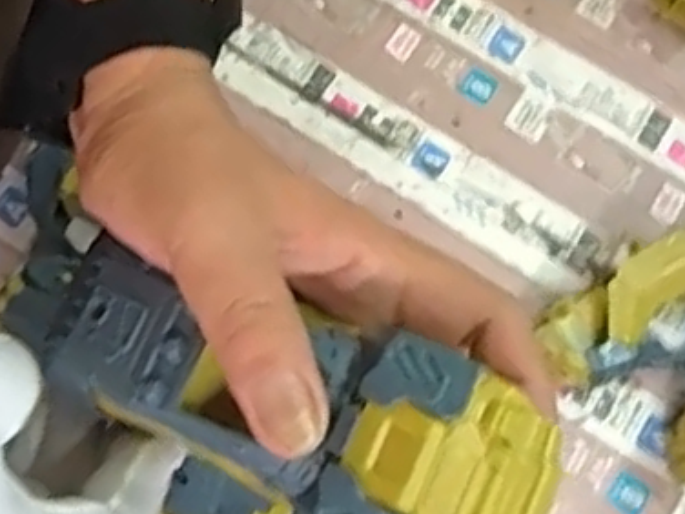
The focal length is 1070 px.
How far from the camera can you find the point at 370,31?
2.207 ft

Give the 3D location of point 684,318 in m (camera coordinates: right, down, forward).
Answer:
(0.197, 0.034, 0.636)

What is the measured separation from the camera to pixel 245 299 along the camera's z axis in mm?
273

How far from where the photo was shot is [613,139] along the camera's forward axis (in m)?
0.670

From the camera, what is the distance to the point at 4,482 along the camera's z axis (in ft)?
0.976

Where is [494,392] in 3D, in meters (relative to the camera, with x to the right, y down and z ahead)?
(0.038, 0.033, 0.273)

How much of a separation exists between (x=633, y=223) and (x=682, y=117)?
81mm

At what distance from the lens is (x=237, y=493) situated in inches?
17.62

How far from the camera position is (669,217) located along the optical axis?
2.153 ft

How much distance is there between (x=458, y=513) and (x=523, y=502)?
1.8 cm

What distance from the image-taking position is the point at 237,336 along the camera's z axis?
0.271 m

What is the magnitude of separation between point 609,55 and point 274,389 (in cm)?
48.6

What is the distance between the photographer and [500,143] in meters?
0.662

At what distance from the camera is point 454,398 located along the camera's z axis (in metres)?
0.269

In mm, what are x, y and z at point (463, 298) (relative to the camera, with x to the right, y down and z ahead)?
(34, 11, 309)
